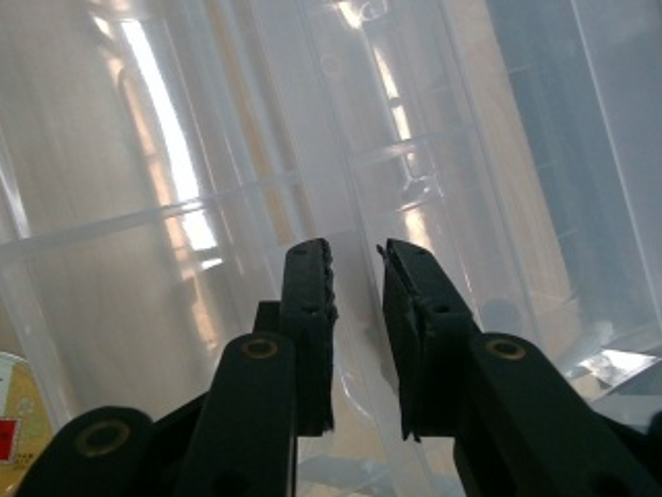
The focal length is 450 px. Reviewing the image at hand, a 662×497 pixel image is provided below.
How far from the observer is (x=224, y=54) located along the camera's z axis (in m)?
0.280

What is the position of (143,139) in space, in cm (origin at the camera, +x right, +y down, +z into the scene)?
(-10.9, -6.3, 25.8)

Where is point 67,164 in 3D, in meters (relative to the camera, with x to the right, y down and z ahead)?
(-0.145, -0.046, 0.241)

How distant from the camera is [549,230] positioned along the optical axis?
0.380m

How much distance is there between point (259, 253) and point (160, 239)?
0.060 m

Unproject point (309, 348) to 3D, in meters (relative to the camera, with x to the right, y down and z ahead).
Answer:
(-0.004, 0.018, 0.081)

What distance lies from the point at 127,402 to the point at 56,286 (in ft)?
0.243

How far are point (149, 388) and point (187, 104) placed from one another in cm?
16.8

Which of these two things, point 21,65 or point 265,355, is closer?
point 265,355

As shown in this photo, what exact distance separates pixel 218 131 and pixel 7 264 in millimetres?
136

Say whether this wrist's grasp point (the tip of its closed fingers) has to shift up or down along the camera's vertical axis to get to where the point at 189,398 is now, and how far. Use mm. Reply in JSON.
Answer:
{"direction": "down", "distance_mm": 81}

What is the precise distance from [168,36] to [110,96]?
0.052 meters

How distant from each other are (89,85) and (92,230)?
0.270 feet

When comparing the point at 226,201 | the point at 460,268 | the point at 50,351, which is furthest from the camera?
the point at 460,268

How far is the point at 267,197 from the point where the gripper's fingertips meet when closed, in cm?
18.4

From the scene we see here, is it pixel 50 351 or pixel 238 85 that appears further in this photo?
pixel 238 85

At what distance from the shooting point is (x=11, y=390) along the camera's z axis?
0.203 meters

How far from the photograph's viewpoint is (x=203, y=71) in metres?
0.274

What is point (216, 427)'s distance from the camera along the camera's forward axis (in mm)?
56

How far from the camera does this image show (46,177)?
0.237 metres

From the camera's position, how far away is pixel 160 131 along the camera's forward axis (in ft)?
0.858

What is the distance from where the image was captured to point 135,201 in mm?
254

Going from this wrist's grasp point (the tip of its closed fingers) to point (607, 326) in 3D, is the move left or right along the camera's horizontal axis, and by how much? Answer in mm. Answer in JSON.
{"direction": "right", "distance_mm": 229}

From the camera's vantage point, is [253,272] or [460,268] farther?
[460,268]

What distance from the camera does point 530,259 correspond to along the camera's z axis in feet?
1.208

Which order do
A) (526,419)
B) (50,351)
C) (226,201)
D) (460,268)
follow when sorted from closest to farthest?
(526,419) < (50,351) < (226,201) < (460,268)

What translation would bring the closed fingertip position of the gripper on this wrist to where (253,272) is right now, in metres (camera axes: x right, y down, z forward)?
(-0.054, 0.008, 0.167)
